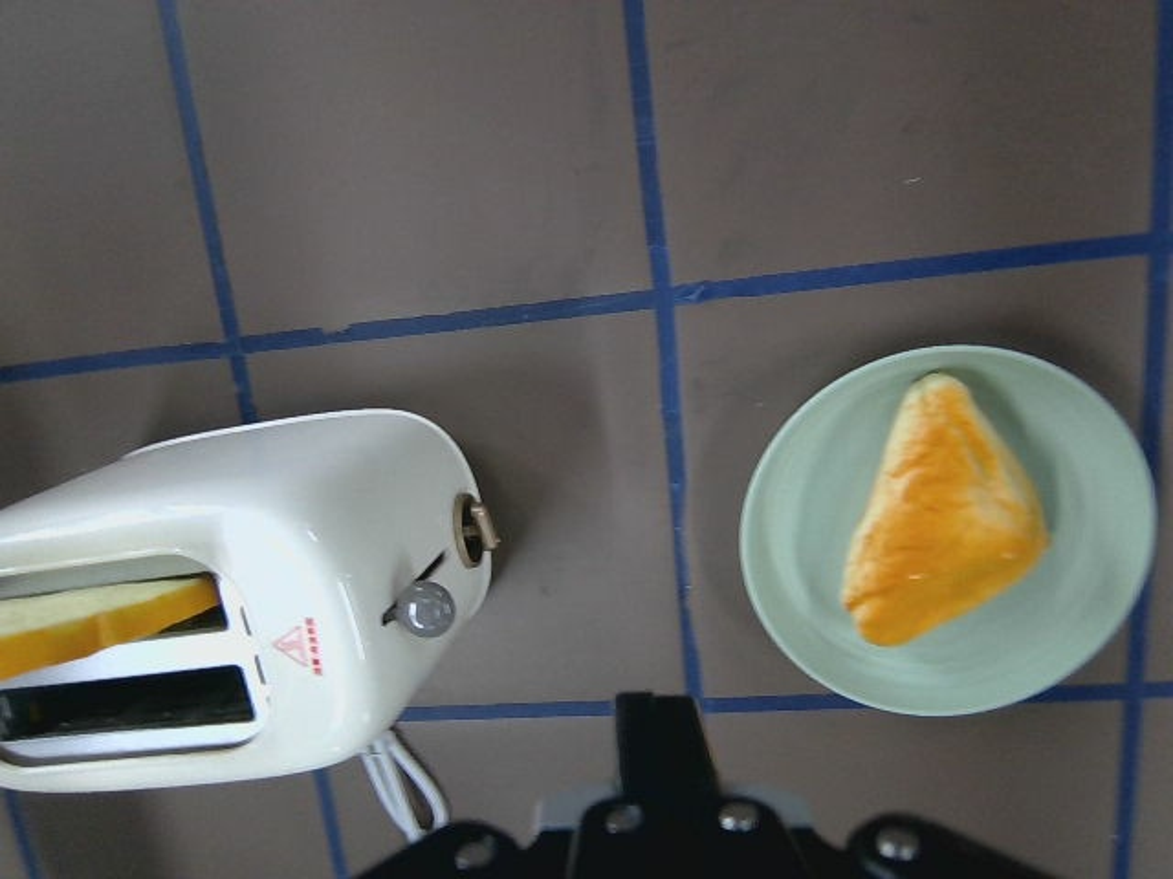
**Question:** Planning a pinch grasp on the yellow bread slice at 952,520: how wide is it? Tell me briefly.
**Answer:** About 3.5 in.

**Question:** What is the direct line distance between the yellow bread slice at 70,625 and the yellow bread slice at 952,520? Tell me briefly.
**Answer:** It's about 14.5 in.

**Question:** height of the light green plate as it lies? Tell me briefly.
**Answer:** It stands 0.7 in high.

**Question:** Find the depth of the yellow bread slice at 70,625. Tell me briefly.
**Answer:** About 11.3 in.

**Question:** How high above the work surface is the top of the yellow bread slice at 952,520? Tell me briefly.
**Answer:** Its top is 1.8 in up.

